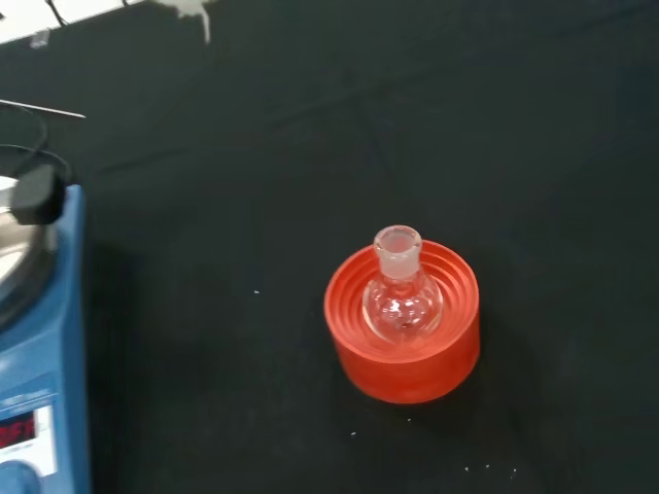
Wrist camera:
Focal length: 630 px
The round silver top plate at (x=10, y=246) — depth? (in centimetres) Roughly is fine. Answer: about 42 centimetres
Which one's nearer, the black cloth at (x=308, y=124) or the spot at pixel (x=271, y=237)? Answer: the spot at pixel (x=271, y=237)
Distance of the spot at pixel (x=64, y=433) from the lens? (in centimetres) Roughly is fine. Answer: about 37 centimetres
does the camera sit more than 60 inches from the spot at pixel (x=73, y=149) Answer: no
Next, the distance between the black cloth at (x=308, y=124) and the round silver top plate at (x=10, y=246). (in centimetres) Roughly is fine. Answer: about 29 centimetres
